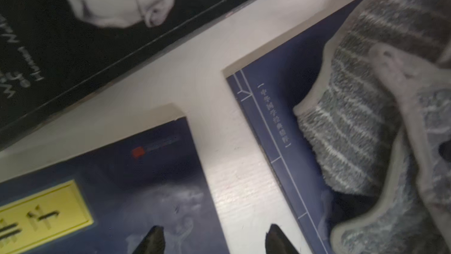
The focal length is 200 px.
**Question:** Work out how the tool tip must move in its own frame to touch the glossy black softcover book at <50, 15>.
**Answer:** 9.3cm to the left, 8.6cm up and 6.3cm forward

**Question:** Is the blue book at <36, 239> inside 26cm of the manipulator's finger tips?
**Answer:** Yes

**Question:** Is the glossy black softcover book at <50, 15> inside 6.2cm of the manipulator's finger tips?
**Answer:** No

